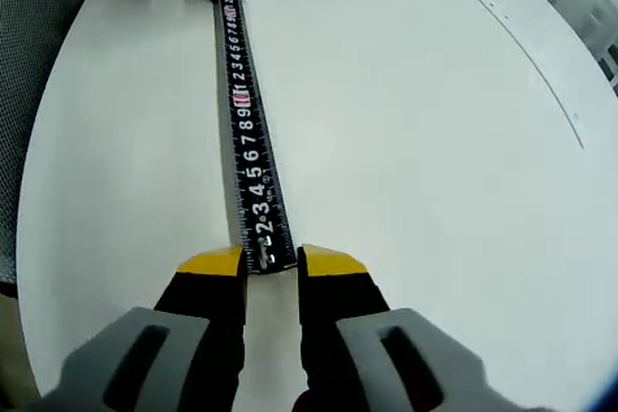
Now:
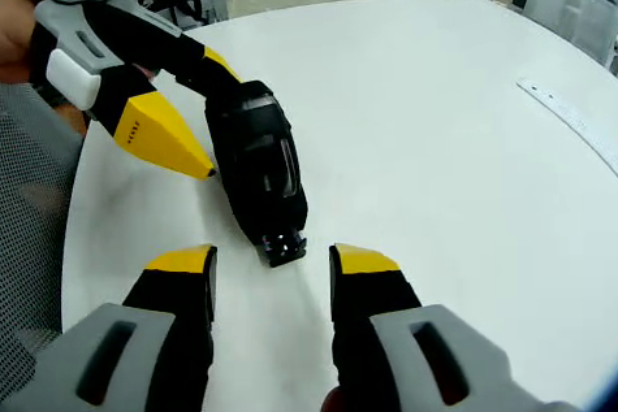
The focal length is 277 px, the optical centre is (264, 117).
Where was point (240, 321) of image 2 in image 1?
[186, 39]
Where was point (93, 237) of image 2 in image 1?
[102, 6]
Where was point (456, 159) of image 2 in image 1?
[383, 2]
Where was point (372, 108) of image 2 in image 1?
out of view
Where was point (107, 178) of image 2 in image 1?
out of view
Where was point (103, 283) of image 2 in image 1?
[101, 27]
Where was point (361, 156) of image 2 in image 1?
out of view
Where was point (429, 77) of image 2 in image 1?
out of view
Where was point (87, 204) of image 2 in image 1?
out of view
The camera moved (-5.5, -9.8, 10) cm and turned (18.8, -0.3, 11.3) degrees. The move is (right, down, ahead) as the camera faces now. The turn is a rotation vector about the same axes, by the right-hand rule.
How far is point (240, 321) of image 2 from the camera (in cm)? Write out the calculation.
Same point in image 1: (186, 39)
Lens distortion: too large to triangulate
Depth ≈ 13.0 cm
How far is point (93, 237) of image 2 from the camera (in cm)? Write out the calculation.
Same point in image 1: (102, 6)
Lens distortion: too large to triangulate
Depth ≈ 17.9 cm
